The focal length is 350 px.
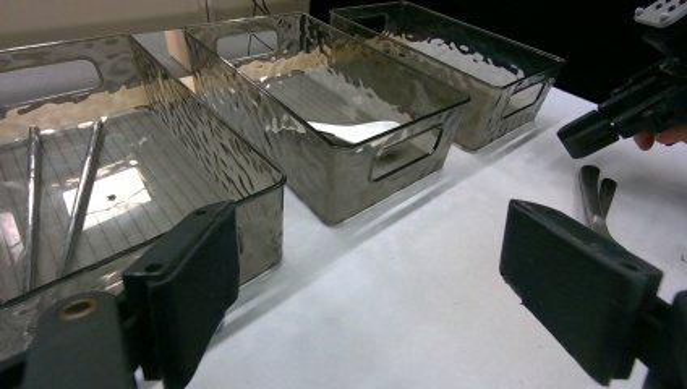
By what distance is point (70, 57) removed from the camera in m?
0.304

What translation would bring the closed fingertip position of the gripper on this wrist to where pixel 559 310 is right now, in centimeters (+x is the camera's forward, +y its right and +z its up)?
(-3.8, 3.7, -1.8)

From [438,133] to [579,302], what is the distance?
0.861 feet

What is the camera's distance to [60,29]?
0.638 m

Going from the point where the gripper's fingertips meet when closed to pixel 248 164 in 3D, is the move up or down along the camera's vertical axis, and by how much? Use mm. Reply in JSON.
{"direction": "up", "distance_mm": 28}

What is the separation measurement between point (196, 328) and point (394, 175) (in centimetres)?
23.7

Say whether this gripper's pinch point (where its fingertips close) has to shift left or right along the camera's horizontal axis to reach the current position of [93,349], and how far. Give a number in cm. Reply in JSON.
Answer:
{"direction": "left", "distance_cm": 4.6}

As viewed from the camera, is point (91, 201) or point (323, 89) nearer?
point (91, 201)

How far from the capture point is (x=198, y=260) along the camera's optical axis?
0.240 feet

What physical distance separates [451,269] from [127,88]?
352mm

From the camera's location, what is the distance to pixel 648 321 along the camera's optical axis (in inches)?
2.37

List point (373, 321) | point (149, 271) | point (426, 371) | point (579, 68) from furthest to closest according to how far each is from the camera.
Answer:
point (579, 68)
point (373, 321)
point (426, 371)
point (149, 271)

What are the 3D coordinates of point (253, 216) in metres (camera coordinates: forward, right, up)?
(0.197, -0.050, -0.012)

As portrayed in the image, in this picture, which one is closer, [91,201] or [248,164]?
[248,164]

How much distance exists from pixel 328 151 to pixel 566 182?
0.271 m

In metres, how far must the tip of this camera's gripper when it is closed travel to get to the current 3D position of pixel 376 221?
0.178

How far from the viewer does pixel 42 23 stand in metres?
0.617

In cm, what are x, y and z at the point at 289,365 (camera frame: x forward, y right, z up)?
(19.8, -3.1, -9.7)

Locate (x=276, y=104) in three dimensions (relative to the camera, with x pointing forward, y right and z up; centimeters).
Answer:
(26.7, -5.1, 6.9)

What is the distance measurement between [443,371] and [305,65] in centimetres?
40.5

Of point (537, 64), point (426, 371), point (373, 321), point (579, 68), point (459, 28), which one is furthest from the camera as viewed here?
point (579, 68)

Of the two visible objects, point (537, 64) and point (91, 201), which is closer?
point (91, 201)

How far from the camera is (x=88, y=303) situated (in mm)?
61

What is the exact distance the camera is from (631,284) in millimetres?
60

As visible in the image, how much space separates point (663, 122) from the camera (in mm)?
290

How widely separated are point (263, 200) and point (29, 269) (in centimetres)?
16.2

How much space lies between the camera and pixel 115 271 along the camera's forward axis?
0.151 metres
